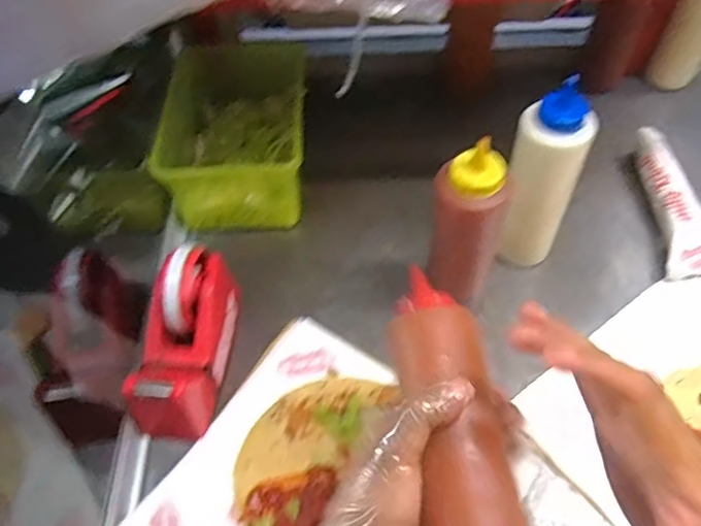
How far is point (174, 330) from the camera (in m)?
0.498
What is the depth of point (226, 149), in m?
0.624
